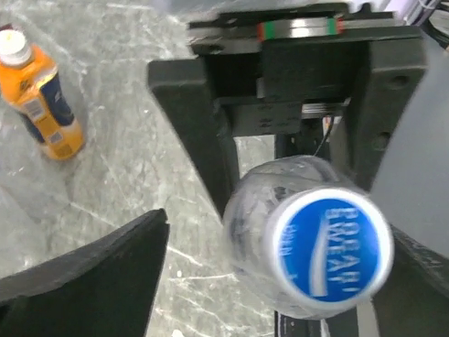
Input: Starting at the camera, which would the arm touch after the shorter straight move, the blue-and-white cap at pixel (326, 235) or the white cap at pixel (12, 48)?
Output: The blue-and-white cap
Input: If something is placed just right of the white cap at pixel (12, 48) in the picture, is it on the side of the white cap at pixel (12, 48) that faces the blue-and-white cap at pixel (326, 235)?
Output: Yes
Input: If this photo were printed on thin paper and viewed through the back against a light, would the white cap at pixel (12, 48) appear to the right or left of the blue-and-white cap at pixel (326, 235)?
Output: Right
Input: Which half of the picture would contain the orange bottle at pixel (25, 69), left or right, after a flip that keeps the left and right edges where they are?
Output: Left
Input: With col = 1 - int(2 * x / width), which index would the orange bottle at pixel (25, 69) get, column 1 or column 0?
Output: Column 1
